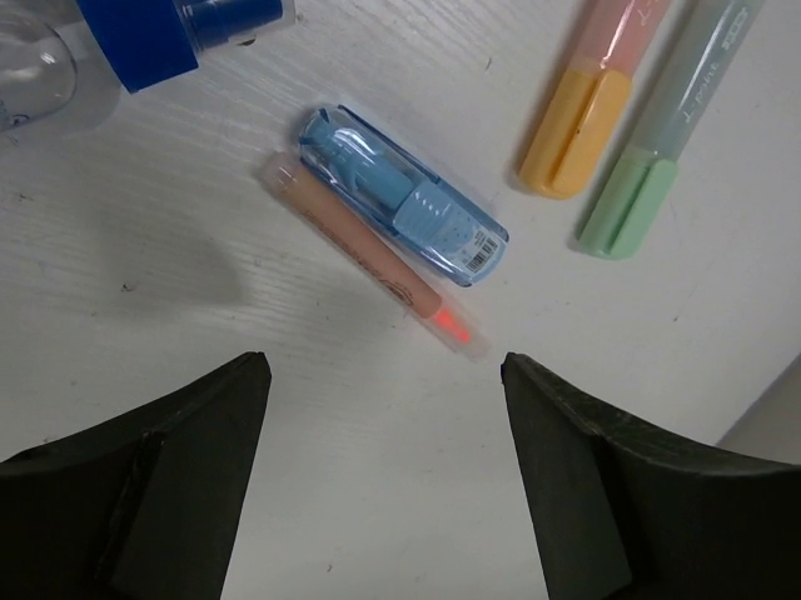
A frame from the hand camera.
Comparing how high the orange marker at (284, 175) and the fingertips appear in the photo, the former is higher.
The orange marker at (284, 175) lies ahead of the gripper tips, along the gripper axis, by 4.0cm.
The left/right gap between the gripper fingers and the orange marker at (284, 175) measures 2.9cm to the left.
